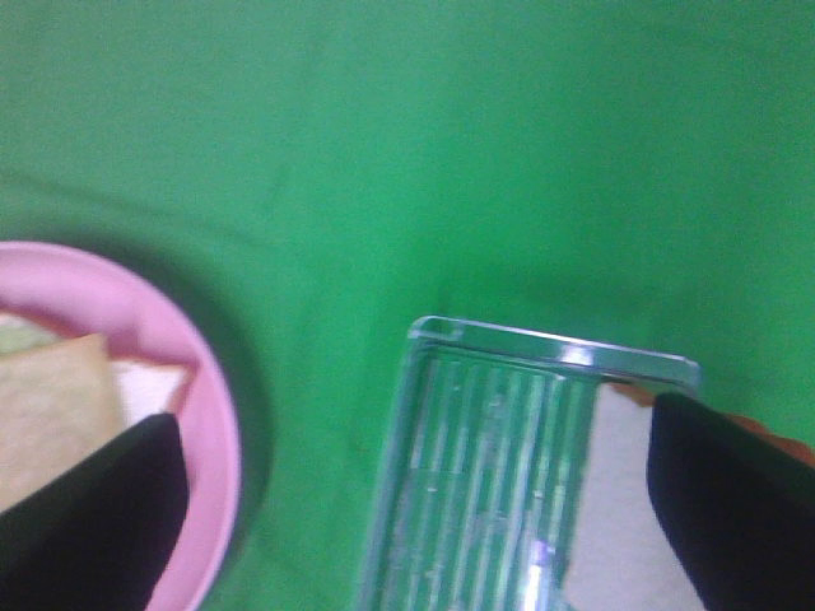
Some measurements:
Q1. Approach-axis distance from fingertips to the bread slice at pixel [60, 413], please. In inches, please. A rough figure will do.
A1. About 6 inches along the axis.

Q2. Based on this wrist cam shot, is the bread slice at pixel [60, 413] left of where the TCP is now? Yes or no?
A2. yes

